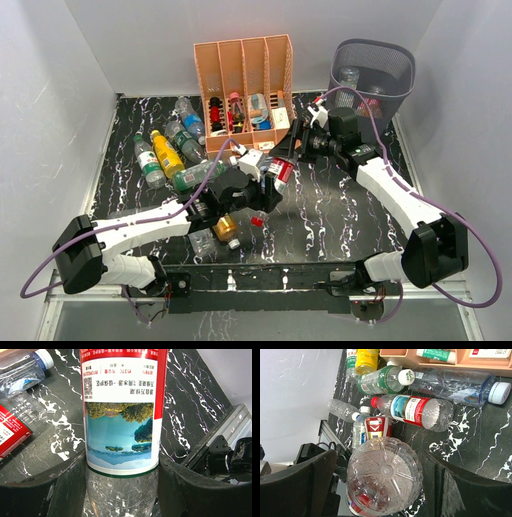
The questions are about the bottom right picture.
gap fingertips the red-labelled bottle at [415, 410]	18.1 centimetres
